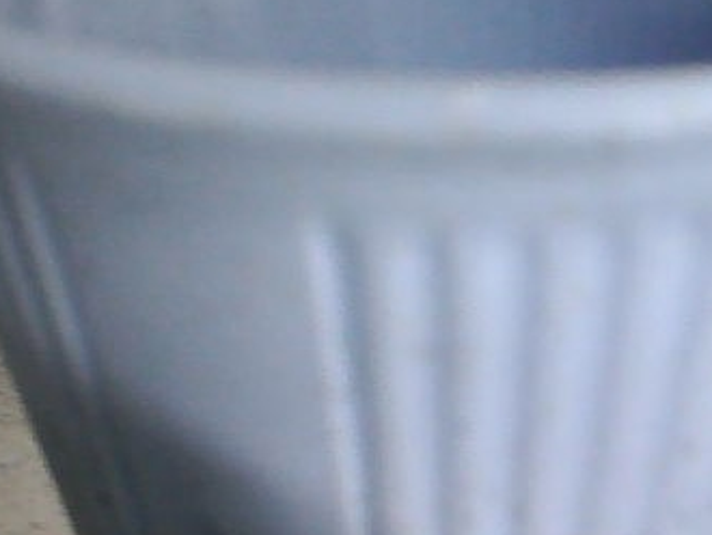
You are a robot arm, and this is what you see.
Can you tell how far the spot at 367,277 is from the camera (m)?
0.052m from the camera.
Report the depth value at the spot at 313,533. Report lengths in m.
Looks like 0.061m.
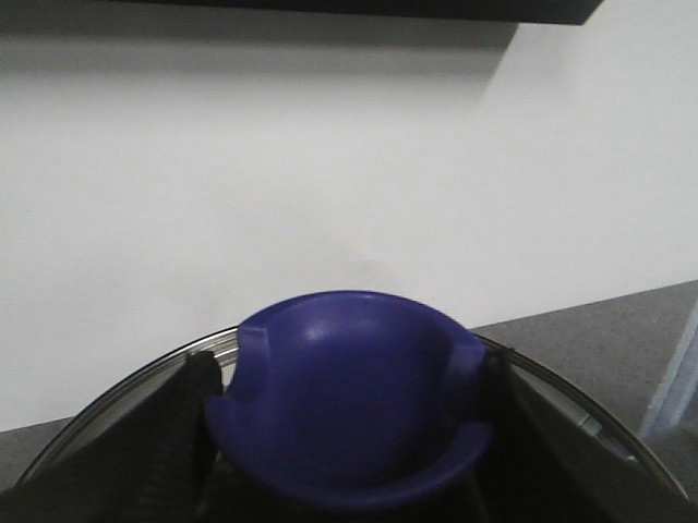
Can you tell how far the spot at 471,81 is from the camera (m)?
0.430m from the camera.
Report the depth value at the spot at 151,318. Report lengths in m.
Looks like 0.405m.
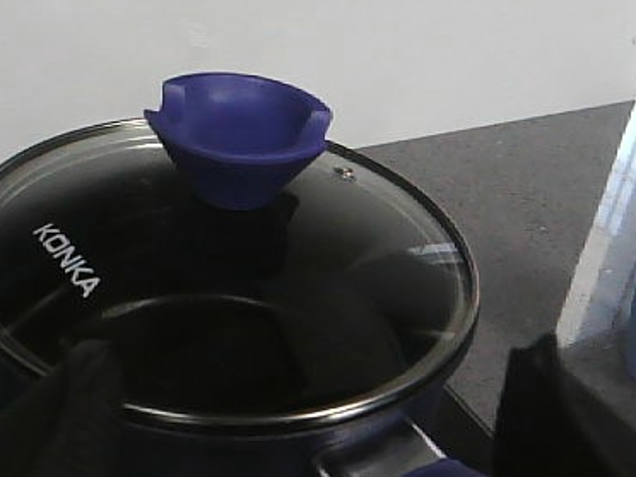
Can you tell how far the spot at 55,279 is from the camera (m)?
0.236m from the camera.
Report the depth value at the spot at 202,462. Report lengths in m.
Looks like 0.217m.
